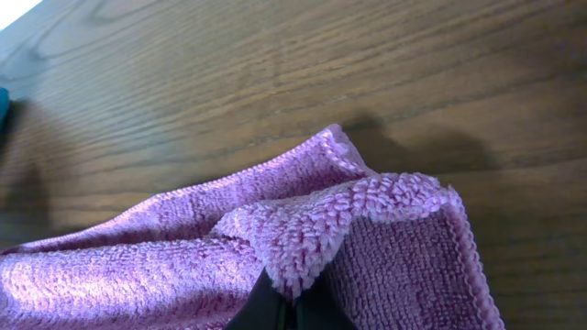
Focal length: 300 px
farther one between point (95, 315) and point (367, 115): Point (95, 315).
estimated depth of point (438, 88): 5 inches.
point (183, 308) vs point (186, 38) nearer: Point (183, 308).
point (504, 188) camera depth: 4 inches.
